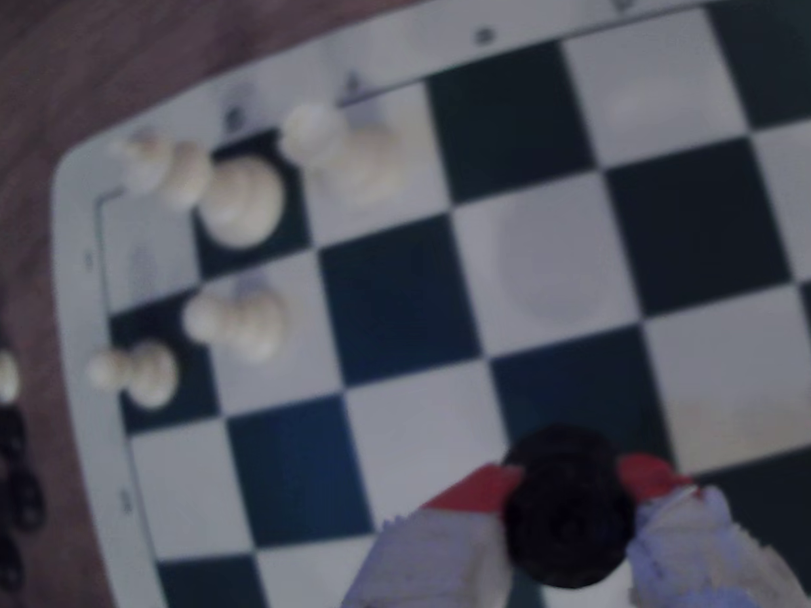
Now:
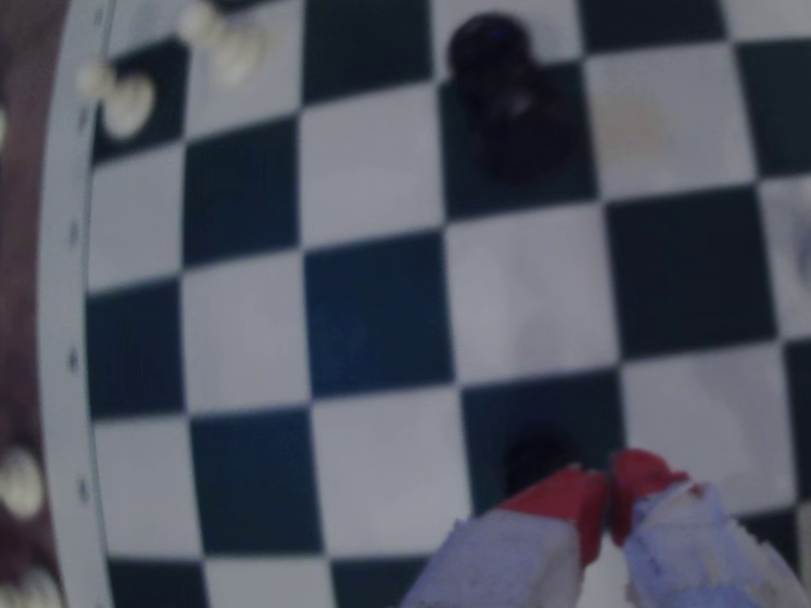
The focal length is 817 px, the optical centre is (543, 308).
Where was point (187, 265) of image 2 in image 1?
[256, 551]
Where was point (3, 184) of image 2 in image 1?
[33, 437]
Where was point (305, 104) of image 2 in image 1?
[345, 389]
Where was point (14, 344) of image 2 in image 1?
[90, 601]
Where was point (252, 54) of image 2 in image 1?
[274, 333]
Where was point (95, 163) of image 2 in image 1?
[129, 433]
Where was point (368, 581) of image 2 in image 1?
out of view
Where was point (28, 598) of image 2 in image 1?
out of view
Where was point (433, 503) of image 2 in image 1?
out of view
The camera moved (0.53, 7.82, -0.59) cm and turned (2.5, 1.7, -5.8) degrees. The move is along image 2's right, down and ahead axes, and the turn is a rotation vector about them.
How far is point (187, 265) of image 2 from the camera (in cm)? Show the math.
Match in image 1: (256, 551)
Lens distortion: too large to triangulate
Depth ≈ 20.0 cm
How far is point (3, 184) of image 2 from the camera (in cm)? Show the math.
Match in image 1: (33, 437)
Lens distortion: too large to triangulate
Depth ≈ 21.5 cm
